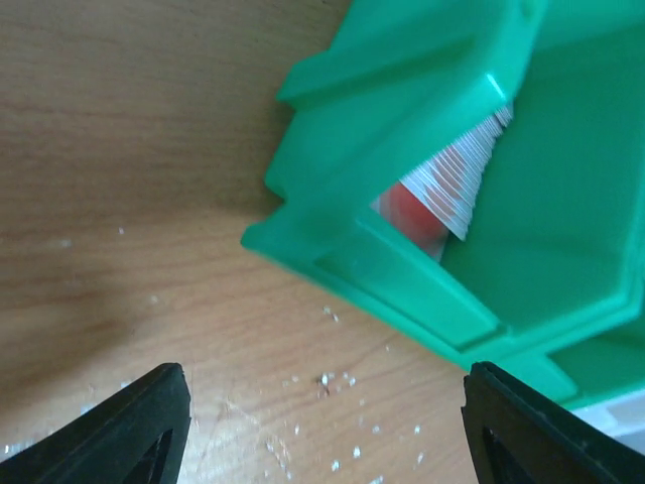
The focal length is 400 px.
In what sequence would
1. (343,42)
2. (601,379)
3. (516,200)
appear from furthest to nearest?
(601,379), (516,200), (343,42)

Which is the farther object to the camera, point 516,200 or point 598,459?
point 516,200

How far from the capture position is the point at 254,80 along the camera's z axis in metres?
0.122

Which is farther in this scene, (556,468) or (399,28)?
(399,28)

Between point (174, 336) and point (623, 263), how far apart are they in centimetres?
15.3

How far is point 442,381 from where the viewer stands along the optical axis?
212 millimetres

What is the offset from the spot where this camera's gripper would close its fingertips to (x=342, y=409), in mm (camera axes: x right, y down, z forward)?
(8, 34, 68)

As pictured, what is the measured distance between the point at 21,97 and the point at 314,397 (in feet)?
0.427

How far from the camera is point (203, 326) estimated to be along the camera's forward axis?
120mm

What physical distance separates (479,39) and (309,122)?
5.3 centimetres

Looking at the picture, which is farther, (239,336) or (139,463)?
(239,336)

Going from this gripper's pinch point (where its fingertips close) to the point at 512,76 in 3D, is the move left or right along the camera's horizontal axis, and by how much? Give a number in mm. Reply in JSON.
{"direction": "right", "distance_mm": 35}

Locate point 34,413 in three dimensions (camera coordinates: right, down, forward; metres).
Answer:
(-0.068, 0.041, 0.094)

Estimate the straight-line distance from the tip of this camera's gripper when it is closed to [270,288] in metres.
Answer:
0.047

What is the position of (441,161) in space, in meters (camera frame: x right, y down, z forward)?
(0.052, -0.034, 0.165)

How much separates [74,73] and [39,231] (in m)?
0.038

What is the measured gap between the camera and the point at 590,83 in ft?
0.585

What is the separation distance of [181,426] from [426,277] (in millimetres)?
76

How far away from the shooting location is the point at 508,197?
0.584ft

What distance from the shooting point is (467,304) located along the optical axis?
132mm

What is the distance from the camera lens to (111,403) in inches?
2.76

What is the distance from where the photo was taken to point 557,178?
6.60 inches

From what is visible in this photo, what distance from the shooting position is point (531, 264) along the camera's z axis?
0.158 meters

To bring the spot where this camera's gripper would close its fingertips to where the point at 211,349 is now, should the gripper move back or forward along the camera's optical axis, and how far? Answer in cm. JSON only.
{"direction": "forward", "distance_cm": 2.7}

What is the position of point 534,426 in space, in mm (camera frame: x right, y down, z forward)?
(36, 31, 66)

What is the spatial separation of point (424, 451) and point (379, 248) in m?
0.155

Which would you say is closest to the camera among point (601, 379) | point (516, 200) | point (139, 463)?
point (139, 463)
